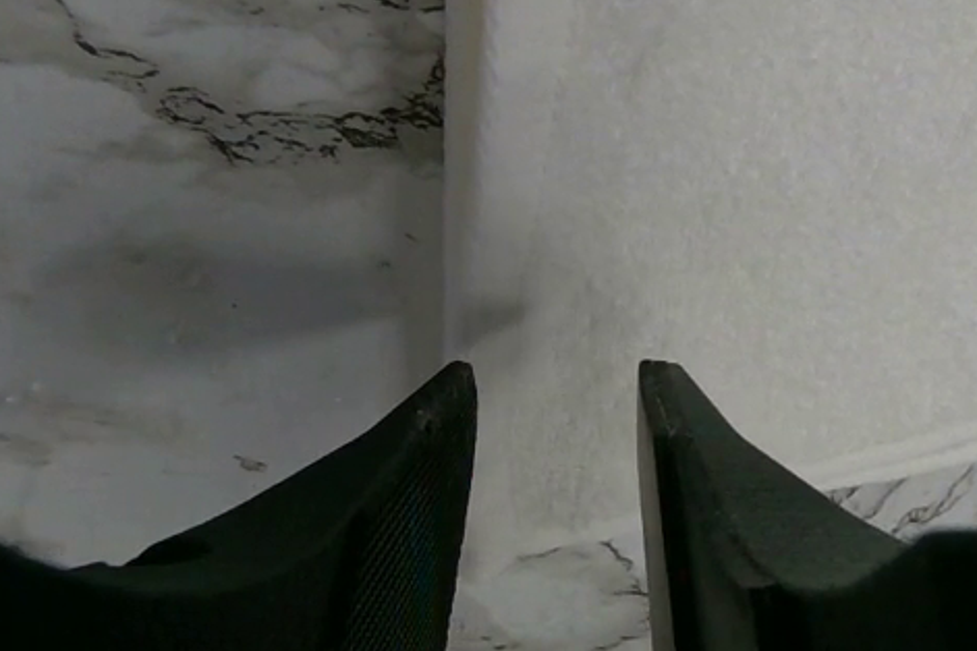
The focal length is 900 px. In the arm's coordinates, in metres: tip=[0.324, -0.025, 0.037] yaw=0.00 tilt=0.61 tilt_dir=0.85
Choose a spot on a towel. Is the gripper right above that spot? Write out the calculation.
Towel: pixel (957, 154)
Going straight down, the gripper lands at: (506, 319)
Gap right in the picture ≈ 0.104 m
Gap up in the picture ≈ 0.020 m
Picture right, in the arm's axes = (cos(yaw), sin(yaw)) = (cos(0.00), sin(0.00)) = (1.000, 0.000)
Picture up, in the arm's axes = (-sin(yaw), cos(yaw)) = (0.000, 1.000)
Move = gap right * picture right + gap up * picture up = 0.104 * (1.000, 0.000) + 0.020 * (0.000, 1.000) = (0.104, 0.020) m
New position = tip + move = (0.324, -0.025) + (0.104, 0.020) = (0.428, -0.005) m
Length of the move = sqrt(0.104^2 + 0.020^2) = 0.106 m
Lined up (within 0.02 m)? 0.106 >= 0.02, so no
